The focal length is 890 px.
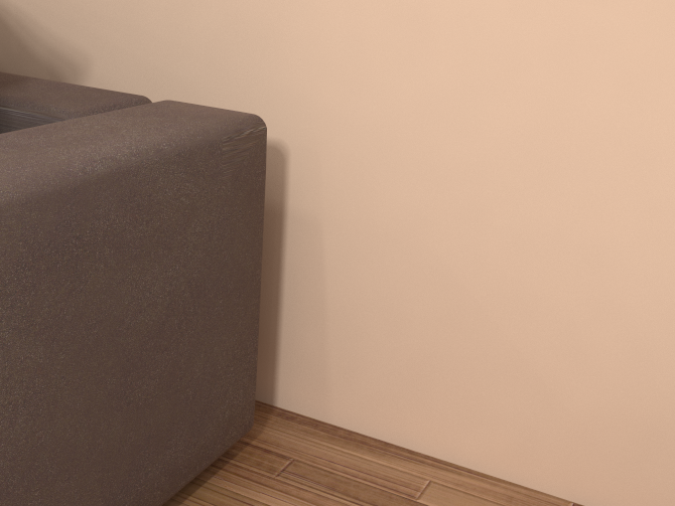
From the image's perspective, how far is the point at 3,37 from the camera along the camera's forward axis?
2.26 meters

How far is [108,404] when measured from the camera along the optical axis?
1450 millimetres

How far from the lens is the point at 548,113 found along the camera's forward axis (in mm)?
1694

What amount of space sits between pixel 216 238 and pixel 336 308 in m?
0.48

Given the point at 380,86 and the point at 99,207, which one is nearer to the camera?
the point at 99,207

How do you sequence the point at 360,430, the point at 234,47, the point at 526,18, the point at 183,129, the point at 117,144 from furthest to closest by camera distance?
the point at 360,430 → the point at 234,47 → the point at 526,18 → the point at 183,129 → the point at 117,144

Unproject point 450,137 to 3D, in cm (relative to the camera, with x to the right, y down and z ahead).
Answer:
(23, -23, 179)

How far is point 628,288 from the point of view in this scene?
1.72 m

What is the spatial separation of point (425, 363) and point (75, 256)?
0.91m

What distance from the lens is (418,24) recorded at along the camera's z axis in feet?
5.77

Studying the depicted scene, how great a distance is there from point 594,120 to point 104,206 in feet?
2.98

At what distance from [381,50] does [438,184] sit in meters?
0.30

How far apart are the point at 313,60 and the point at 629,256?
76 centimetres

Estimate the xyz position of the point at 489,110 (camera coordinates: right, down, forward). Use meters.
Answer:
(0.30, -0.28, 1.74)

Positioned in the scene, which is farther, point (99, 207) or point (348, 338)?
point (348, 338)

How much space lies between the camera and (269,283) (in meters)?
2.09

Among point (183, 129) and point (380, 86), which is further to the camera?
point (380, 86)

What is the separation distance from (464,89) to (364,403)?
0.76 m

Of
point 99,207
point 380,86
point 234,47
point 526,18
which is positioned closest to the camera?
point 99,207

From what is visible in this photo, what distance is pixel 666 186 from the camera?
1.64 meters

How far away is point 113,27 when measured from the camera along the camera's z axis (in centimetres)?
210

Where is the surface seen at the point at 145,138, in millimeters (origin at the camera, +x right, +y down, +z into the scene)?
(-317, -190, 1464)

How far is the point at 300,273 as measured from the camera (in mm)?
2047
